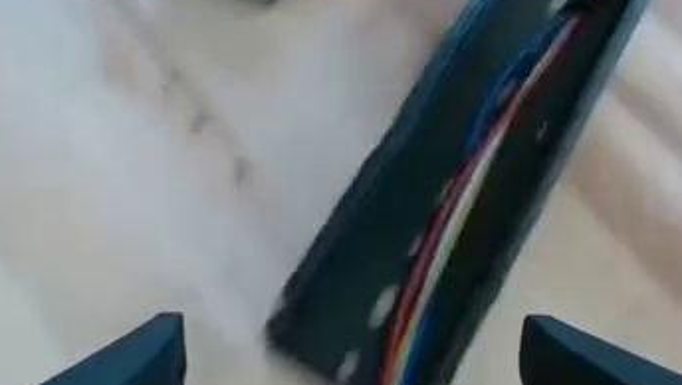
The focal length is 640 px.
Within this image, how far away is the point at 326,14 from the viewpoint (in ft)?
0.86

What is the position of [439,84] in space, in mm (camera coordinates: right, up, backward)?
(37, 41, -250)

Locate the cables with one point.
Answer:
(458, 215)

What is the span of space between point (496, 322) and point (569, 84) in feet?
0.33

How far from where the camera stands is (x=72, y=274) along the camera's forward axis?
213 mm

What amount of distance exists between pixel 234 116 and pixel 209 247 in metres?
0.05

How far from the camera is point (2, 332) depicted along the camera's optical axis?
204mm

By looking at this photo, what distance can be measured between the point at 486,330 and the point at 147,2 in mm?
181

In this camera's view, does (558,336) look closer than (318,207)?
Yes

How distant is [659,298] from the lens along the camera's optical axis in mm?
235

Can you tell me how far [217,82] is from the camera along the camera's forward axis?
0.25 metres

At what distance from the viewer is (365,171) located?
0.24m

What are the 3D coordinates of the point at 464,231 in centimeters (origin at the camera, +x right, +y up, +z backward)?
(4.4, -1.4, -23.3)

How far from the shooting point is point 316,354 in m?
0.21

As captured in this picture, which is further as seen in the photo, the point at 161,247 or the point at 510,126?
the point at 510,126

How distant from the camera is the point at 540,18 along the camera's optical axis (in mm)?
269

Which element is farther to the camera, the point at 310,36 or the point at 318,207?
the point at 310,36
